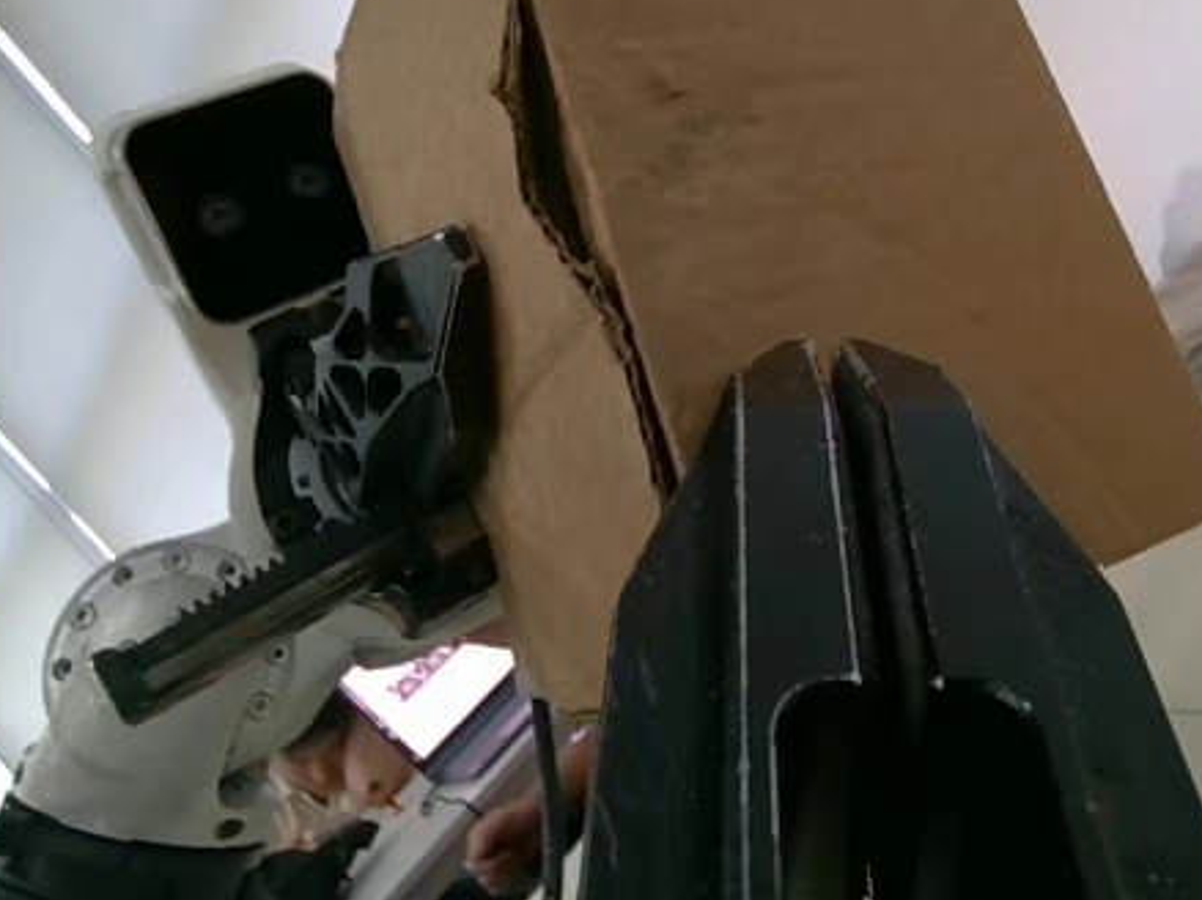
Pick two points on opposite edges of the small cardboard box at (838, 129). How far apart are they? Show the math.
Actual size ≈ 7.7 cm
Edge pixels: (487, 252), (1042, 59)
Size in pixels = √((1042 - 487)² + (252 - 59)²) = 588 px
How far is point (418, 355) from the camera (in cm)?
15.5
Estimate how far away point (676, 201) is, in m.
0.11
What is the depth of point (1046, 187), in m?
0.14
